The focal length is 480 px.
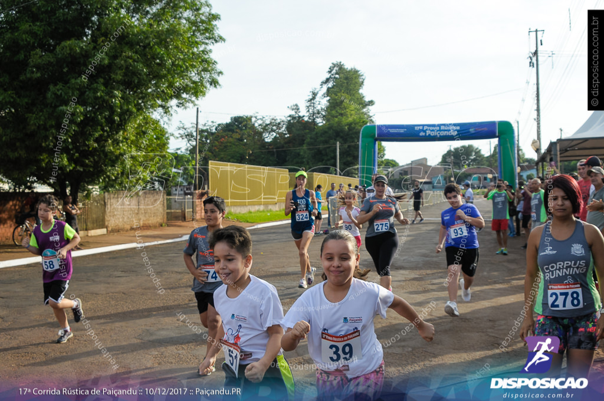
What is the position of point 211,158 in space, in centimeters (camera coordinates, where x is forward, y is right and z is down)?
(4094, -768, -353)

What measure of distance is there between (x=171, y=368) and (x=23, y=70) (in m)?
11.4

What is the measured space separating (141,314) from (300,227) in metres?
3.06

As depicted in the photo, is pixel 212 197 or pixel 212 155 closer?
pixel 212 197

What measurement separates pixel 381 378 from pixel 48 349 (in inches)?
160

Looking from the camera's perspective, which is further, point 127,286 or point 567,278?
point 127,286

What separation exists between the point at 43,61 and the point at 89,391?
10.9 m

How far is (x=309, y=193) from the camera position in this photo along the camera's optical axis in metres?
8.91

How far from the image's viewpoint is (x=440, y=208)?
3634 centimetres

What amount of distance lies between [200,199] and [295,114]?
21.2 m

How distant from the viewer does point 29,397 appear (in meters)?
3.87

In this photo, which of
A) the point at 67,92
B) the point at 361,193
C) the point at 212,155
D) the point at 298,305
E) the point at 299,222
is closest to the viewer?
the point at 298,305

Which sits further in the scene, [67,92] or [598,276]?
[67,92]

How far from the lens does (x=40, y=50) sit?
12.6 meters

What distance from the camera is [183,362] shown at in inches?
183

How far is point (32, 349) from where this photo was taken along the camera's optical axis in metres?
5.16

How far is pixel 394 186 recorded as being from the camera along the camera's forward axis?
25.8 metres

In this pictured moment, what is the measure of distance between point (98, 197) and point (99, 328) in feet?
43.7

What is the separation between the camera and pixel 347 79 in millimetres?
40844

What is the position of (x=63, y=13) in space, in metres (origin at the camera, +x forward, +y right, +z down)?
(12.90, -6.36, -4.99)

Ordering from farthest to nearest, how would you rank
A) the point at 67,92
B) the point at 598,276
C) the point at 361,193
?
1. the point at 361,193
2. the point at 67,92
3. the point at 598,276

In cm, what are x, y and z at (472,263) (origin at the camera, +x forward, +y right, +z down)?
(667, 235, 87)

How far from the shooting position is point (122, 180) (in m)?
15.8
